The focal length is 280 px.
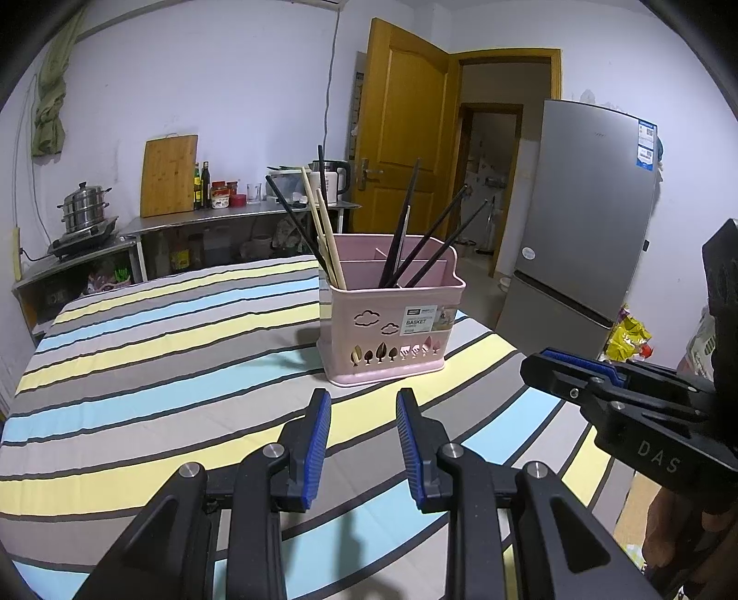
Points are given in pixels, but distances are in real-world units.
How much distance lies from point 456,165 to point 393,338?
133.06 inches

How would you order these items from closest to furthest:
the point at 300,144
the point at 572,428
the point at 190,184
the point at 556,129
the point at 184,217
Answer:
the point at 572,428 → the point at 556,129 → the point at 184,217 → the point at 190,184 → the point at 300,144

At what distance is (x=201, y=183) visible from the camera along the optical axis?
1210 mm

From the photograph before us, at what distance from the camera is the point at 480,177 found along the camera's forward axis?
10.847 feet

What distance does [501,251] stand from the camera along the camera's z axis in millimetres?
2798

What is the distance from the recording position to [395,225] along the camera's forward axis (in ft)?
5.744

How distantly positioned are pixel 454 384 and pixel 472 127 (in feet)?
12.018

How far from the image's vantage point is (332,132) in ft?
5.041

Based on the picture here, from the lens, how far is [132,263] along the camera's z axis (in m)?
0.872

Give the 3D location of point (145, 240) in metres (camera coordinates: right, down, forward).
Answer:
(-1.072, -0.402, 1.030)

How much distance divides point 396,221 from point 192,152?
4.305 ft

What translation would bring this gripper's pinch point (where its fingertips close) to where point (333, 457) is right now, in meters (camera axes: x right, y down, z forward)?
(-0.027, 0.079, 0.090)

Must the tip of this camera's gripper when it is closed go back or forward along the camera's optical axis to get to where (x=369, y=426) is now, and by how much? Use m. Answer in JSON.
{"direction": "forward", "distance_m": 0.124}

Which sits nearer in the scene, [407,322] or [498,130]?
[407,322]

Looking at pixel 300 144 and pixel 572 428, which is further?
pixel 300 144

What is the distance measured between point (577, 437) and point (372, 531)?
0.830ft

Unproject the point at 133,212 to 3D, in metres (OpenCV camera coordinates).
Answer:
(-1.264, -0.604, 1.071)

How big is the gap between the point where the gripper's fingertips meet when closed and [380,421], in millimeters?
144

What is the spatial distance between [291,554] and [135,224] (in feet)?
4.739

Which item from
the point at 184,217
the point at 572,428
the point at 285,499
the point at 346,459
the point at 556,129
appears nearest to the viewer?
the point at 285,499

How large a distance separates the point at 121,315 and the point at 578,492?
68.1 centimetres

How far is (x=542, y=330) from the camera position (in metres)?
1.003

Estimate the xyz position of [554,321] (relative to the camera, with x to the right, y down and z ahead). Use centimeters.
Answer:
(74.6, -0.7, 94.7)

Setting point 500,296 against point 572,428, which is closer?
point 572,428

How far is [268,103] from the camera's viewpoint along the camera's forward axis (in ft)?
3.985

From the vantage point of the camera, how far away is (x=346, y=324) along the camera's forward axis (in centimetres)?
26.9

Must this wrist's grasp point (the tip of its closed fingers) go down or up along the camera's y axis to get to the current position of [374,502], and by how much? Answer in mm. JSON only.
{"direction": "down", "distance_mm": 103}
